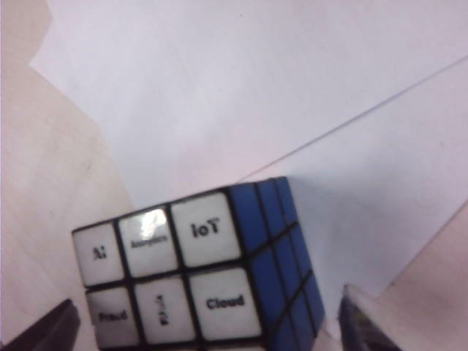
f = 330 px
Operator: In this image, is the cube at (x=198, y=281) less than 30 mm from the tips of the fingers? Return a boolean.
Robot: True
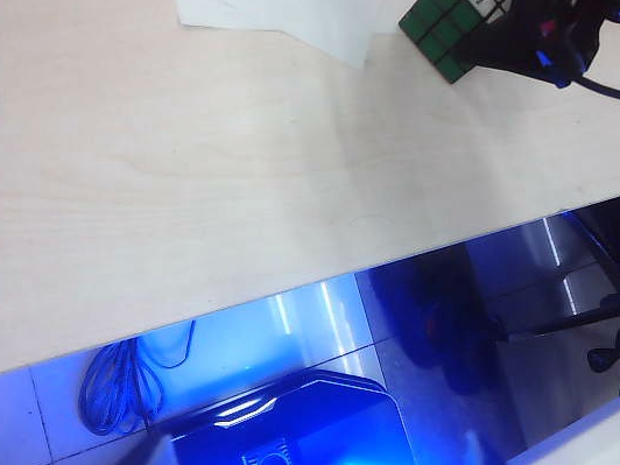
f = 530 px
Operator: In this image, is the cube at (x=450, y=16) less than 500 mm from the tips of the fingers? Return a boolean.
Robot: True
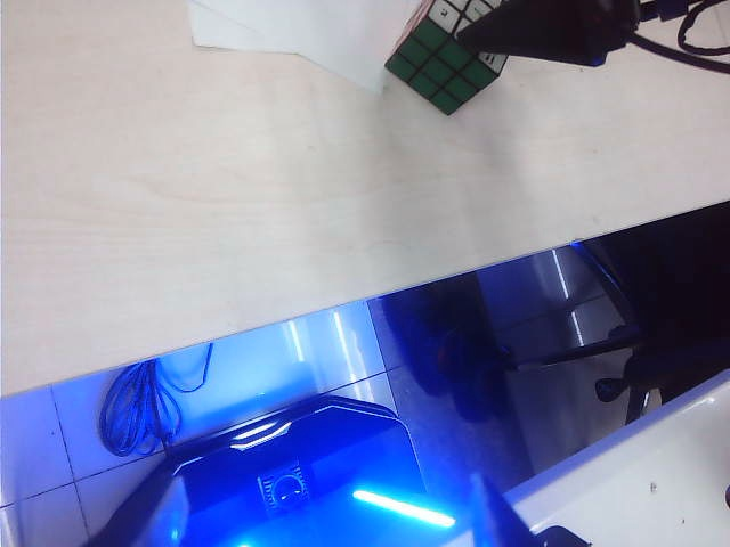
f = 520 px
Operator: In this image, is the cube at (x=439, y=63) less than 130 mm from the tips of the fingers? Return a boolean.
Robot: False
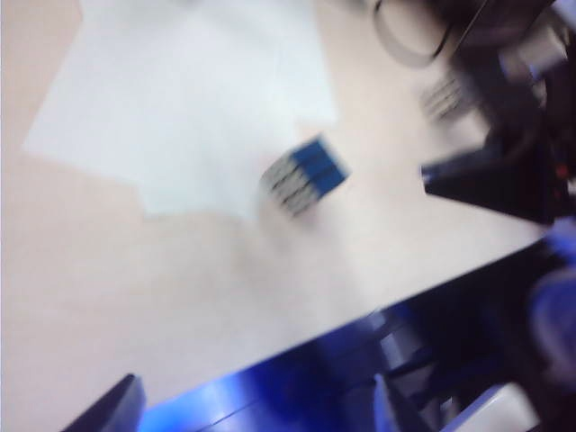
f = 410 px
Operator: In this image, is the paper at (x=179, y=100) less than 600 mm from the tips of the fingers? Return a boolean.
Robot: True
